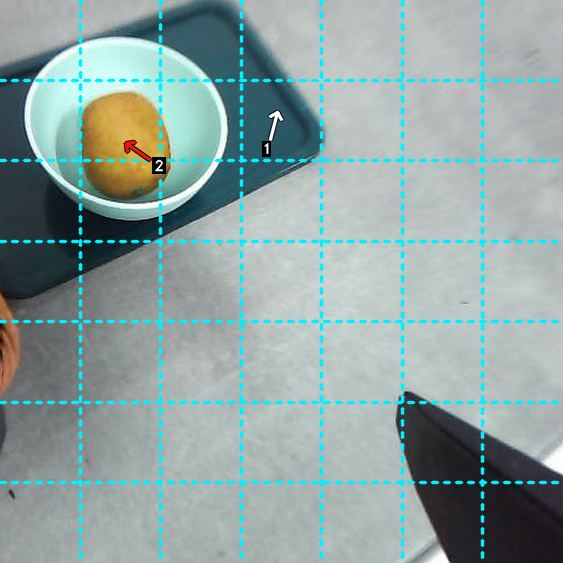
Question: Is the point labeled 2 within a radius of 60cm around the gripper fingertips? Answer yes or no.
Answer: yes

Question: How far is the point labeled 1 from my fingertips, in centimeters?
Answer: around 33.4cm

